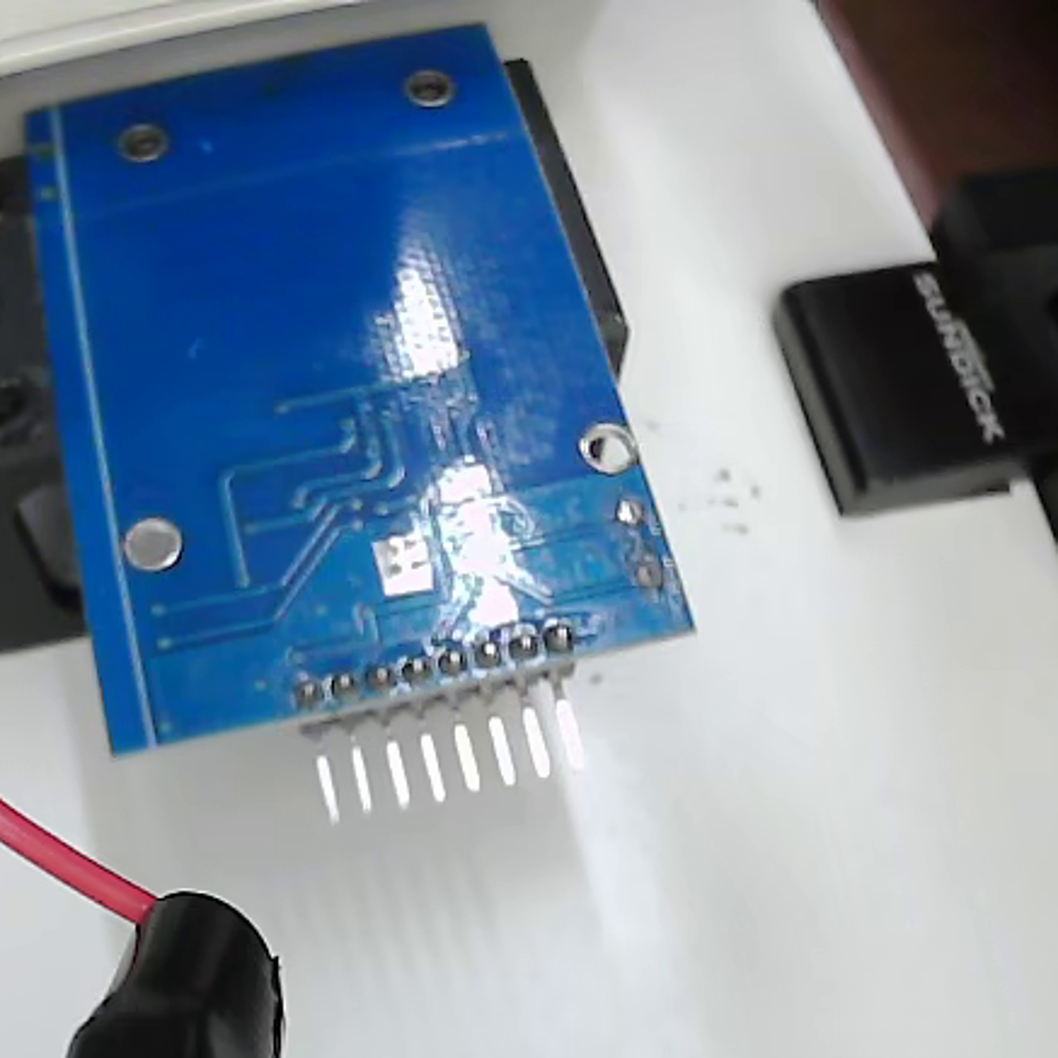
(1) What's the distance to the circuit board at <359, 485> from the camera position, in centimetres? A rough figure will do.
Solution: The circuit board at <359, 485> sits about 25 centimetres away.
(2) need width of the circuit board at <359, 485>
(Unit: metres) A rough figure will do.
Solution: It measures about 0.09 metres.
